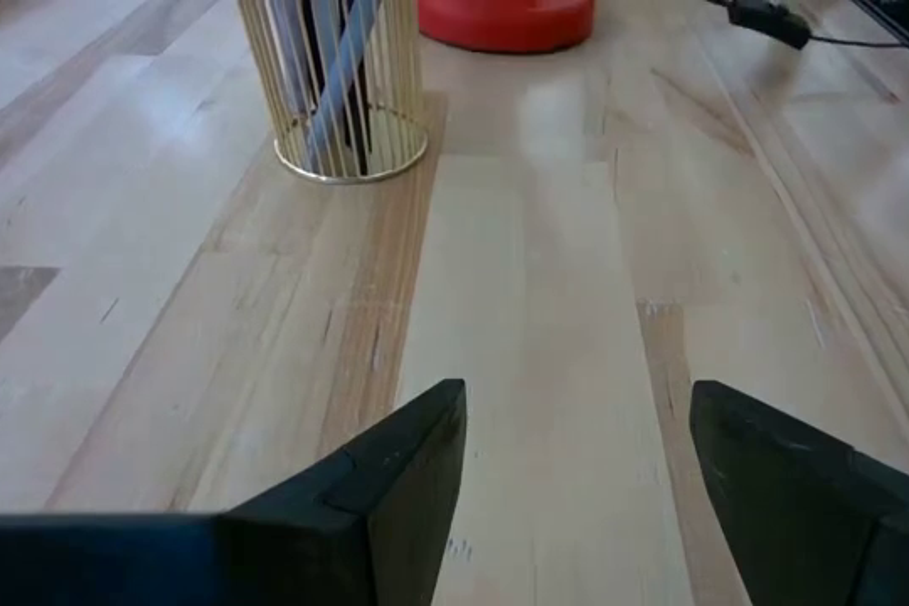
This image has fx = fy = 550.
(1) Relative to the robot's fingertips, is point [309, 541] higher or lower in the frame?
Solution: lower
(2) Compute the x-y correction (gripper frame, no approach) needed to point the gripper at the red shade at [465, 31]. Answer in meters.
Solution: 0.058 meters left, 0.108 meters up
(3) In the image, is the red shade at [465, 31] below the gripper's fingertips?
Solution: no
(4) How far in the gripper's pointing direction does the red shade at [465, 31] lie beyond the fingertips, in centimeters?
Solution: 32.7 centimeters
